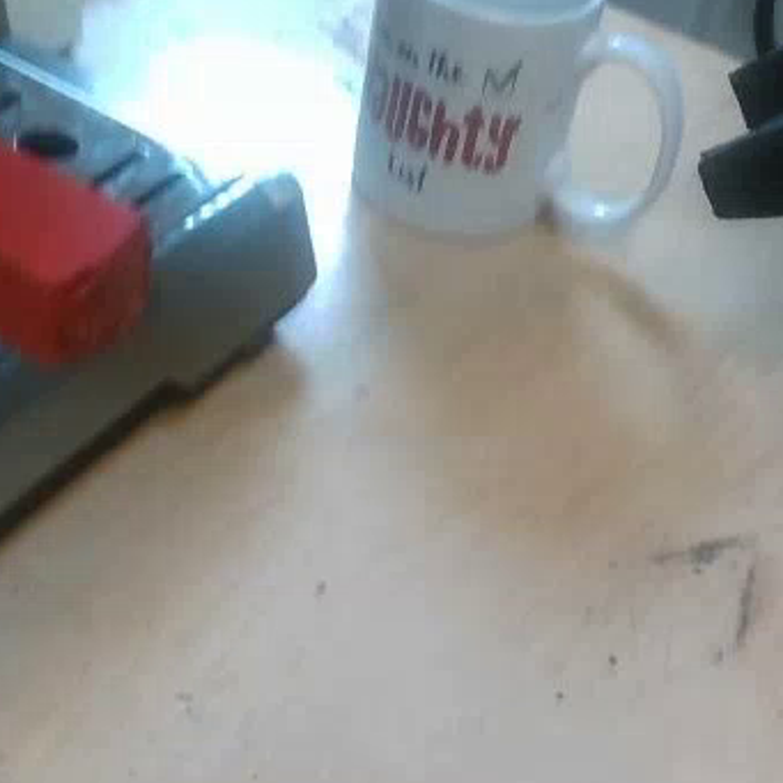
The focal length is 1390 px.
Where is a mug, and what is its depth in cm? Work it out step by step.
Pixel: (487, 42)
Edges: (367, 57), (681, 101)
Span in pixels = √((681 − 367)² + (101 − 57)²) = 317 px
Real span ≈ 11.4 cm
Depth = focal length × real span ÷ span in pixels = 1390 × 11.4 ÷ 317 = 50.0 cm
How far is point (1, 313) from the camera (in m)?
0.186
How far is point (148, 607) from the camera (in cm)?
37.7
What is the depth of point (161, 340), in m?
0.404
